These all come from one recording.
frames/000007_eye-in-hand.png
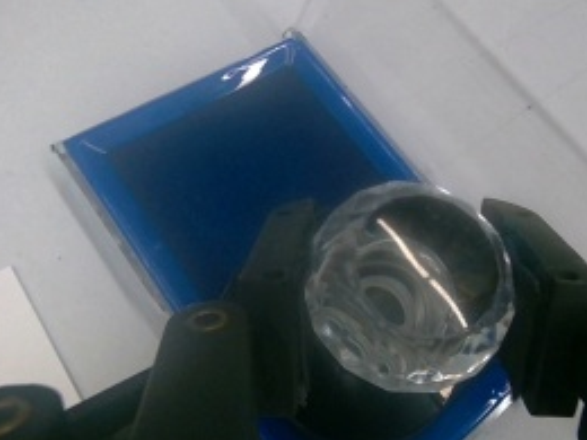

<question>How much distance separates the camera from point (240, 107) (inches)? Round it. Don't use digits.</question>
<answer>Six inches</answer>
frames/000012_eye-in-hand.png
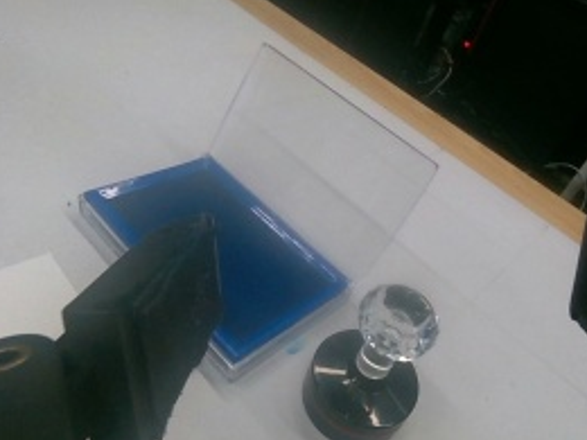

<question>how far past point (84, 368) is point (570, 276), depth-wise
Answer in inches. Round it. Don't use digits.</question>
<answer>Eleven inches</answer>
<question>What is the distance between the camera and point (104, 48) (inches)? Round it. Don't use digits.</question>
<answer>Seventeen inches</answer>
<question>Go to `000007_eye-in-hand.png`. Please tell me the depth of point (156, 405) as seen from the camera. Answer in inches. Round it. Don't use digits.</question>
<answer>Two inches</answer>
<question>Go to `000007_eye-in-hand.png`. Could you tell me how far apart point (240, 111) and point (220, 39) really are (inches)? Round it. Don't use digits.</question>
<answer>Two inches</answer>
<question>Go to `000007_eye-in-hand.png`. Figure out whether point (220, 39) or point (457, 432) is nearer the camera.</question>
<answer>Point (457, 432)</answer>
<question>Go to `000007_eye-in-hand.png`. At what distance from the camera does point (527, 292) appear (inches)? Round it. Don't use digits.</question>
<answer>Three inches</answer>
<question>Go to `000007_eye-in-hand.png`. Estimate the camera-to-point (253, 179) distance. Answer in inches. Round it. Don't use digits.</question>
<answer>Six inches</answer>
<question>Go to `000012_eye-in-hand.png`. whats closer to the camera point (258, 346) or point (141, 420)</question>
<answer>Point (141, 420)</answer>
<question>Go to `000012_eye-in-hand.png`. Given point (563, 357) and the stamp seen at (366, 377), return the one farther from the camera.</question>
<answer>Point (563, 357)</answer>
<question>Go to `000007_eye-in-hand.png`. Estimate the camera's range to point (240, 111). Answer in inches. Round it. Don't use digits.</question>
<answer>Six inches</answer>
